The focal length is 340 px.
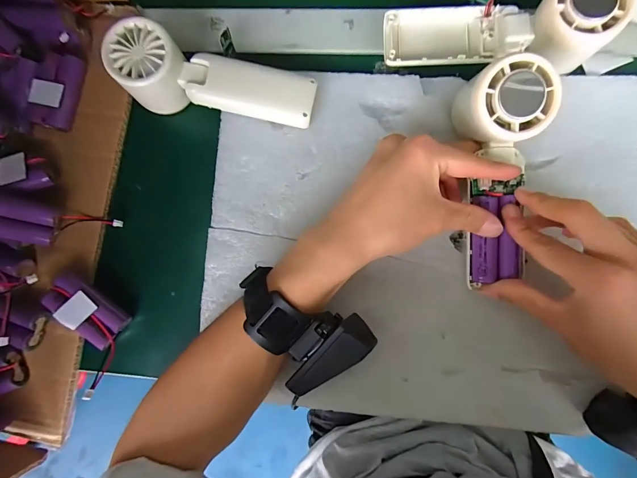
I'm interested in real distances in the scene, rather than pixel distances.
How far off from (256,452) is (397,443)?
0.813 meters

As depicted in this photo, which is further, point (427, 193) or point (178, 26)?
point (178, 26)

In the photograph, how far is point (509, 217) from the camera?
9.68 inches

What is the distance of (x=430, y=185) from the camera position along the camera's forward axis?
0.223m

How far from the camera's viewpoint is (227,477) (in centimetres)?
98.1

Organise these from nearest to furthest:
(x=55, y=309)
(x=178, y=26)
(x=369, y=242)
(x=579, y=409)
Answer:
(x=369, y=242) → (x=579, y=409) → (x=55, y=309) → (x=178, y=26)

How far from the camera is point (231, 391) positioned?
0.237 m

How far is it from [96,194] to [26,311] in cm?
11.8

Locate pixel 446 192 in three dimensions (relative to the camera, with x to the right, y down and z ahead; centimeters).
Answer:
(10.2, -3.7, 27.3)

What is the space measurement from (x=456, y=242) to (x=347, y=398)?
157mm

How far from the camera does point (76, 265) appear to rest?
0.992 ft

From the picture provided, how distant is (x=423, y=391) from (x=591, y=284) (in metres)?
0.143

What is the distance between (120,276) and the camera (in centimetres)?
30.7

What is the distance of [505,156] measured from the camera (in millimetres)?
253

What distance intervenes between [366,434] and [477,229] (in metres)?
0.279

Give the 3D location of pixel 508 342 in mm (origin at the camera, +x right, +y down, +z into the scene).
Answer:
(149, 81, 268)

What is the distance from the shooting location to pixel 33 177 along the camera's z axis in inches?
11.57

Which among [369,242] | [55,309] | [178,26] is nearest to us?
[369,242]

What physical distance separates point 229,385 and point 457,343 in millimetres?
177

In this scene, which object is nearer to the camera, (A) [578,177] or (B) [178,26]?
(A) [578,177]

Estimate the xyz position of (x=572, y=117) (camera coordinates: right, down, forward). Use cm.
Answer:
(20.2, -9.6, 27.2)

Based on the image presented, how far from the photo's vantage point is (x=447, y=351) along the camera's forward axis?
273 millimetres

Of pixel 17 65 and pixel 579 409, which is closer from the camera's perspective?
pixel 579 409
